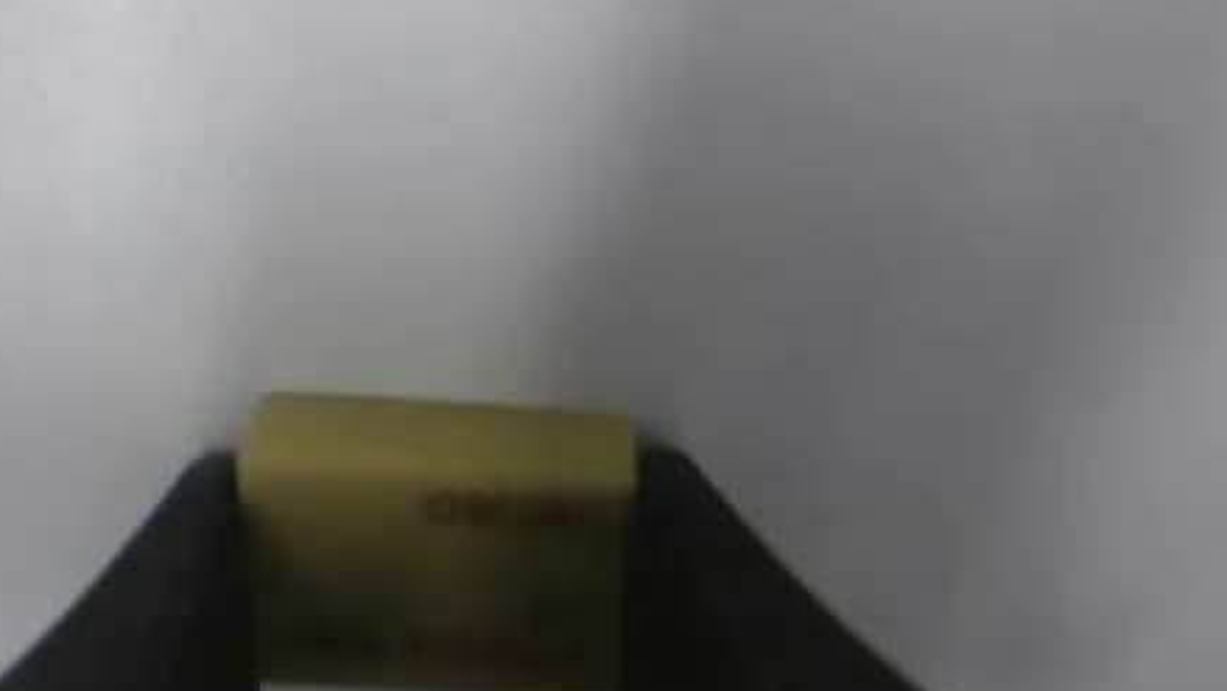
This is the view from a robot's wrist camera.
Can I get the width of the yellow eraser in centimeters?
2.8 cm
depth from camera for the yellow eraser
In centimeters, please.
10.4 cm
